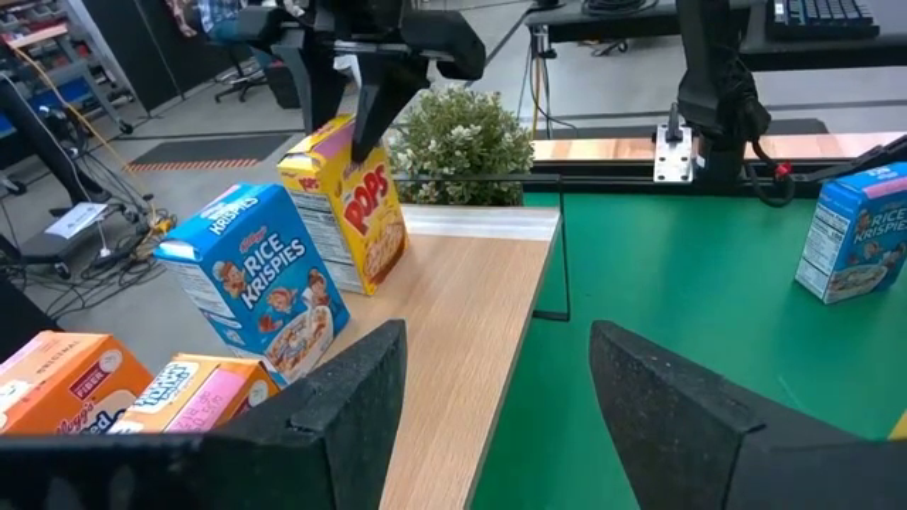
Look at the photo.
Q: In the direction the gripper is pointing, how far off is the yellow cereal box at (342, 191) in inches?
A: 8.9 in forward.
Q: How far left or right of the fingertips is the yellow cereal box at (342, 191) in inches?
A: 3.7 in to the left, more or less.
